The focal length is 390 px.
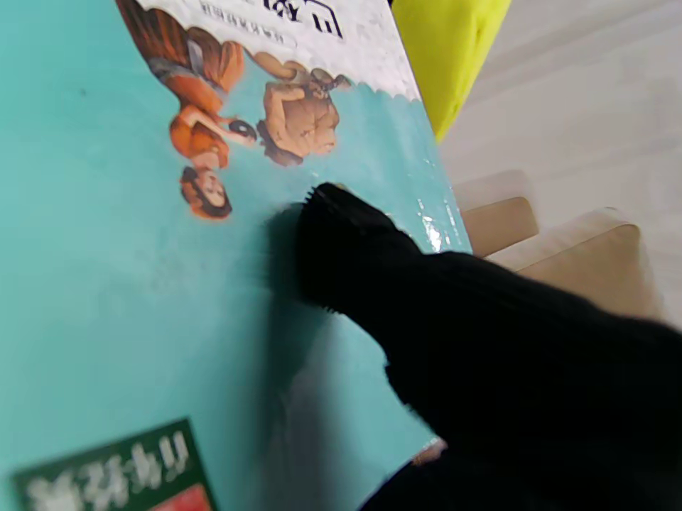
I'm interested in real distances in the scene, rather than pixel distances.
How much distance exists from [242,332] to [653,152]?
620 mm

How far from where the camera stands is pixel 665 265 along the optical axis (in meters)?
0.481

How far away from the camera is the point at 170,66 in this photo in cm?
8.9

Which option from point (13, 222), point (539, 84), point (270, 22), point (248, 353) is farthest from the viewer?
point (539, 84)

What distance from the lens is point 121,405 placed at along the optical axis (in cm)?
6.5

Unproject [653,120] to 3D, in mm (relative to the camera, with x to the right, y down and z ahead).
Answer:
(399, -174, 539)

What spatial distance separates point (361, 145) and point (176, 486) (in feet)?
0.380

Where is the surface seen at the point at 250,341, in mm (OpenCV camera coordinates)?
(-21, 20, 88)

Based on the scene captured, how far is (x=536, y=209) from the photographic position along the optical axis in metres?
0.562

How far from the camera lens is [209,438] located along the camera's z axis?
7.6 cm

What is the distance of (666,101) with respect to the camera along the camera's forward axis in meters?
0.540

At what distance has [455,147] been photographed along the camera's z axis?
2.137ft

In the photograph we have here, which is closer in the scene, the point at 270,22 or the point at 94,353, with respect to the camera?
the point at 94,353

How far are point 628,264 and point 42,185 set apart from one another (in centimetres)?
57.3

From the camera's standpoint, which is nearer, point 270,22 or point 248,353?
point 248,353

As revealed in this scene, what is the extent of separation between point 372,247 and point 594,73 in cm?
67.2

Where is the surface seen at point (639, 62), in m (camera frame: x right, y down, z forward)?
(0.408, -0.265, 0.573)

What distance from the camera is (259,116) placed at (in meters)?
0.107

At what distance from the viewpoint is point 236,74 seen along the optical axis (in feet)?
0.343

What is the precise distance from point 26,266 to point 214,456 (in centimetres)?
5.0

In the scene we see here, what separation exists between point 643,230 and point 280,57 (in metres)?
0.539

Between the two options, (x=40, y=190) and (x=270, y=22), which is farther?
(x=270, y=22)

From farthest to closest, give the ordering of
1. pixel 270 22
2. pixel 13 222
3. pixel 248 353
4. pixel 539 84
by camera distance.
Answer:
pixel 539 84 > pixel 270 22 > pixel 248 353 > pixel 13 222
